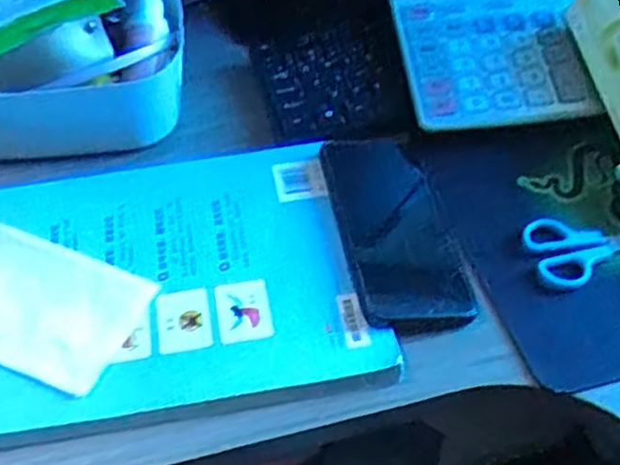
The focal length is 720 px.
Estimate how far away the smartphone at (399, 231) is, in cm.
50.7
